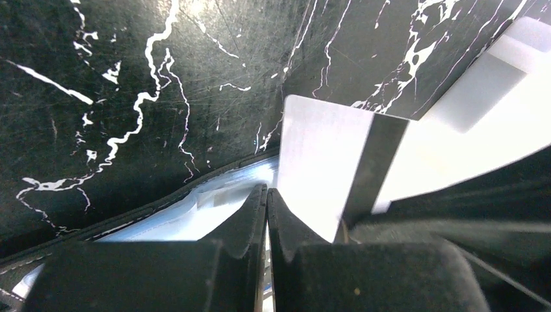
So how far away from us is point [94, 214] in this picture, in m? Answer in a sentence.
The depth of point [94, 214] is 0.107 m.
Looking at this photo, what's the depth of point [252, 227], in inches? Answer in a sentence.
Point [252, 227] sits 3.5 in from the camera.
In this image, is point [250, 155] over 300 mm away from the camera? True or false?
false
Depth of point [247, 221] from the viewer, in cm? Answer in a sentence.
The camera sees point [247, 221] at a depth of 9.5 cm.
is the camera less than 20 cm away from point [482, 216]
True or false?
true
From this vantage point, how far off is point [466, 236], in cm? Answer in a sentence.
The range from the camera to point [466, 236] is 11.6 cm.
